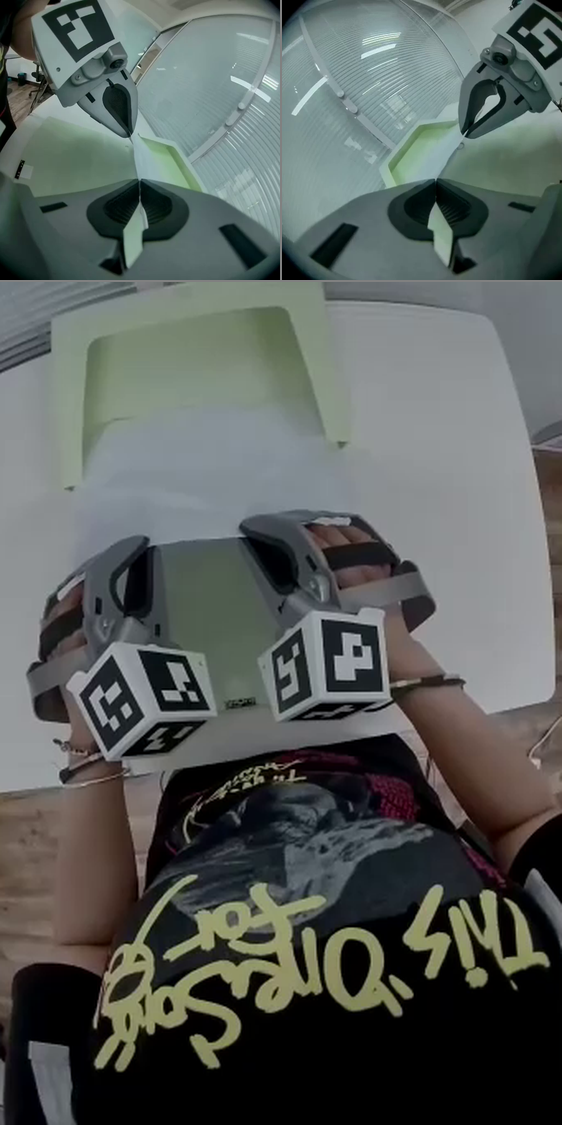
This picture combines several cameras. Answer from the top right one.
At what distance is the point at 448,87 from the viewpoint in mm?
577

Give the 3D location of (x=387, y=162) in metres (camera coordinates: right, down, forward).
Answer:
(-0.123, 0.078, 0.286)

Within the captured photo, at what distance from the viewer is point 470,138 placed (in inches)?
4.59

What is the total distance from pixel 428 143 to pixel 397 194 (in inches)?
8.67

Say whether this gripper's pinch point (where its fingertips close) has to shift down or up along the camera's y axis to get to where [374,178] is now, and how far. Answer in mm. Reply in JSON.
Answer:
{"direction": "down", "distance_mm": 127}

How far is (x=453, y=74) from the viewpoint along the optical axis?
603 mm

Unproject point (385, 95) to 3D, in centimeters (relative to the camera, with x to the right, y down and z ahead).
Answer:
(-17.7, -20.5, 35.0)

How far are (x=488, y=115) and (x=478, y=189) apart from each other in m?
0.092

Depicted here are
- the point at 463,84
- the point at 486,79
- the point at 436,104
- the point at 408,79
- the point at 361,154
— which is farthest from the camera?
the point at 436,104

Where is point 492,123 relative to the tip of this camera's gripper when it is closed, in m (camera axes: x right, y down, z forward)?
(0.066, -0.074, -0.024)

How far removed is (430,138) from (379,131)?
23.4 centimetres

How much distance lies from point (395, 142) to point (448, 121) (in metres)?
0.270

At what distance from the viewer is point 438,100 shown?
1.719ft

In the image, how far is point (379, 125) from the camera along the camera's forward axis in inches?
13.97

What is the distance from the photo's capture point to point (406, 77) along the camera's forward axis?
38.9cm

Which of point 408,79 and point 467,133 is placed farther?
point 408,79

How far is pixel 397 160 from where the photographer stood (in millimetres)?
295

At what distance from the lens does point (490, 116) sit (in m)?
0.084

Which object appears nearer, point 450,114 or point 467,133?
point 467,133

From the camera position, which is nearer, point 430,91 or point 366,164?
point 366,164

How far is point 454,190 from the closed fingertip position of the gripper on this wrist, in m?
0.037

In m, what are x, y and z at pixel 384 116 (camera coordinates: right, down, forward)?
(-0.173, -0.105, 0.363)

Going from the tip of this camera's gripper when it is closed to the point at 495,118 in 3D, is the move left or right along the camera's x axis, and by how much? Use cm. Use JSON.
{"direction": "right", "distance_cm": 6.6}

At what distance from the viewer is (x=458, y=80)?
653 millimetres

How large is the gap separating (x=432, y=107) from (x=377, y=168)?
455mm

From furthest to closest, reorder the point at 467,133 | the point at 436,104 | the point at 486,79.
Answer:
1. the point at 436,104
2. the point at 467,133
3. the point at 486,79

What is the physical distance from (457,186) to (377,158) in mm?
377
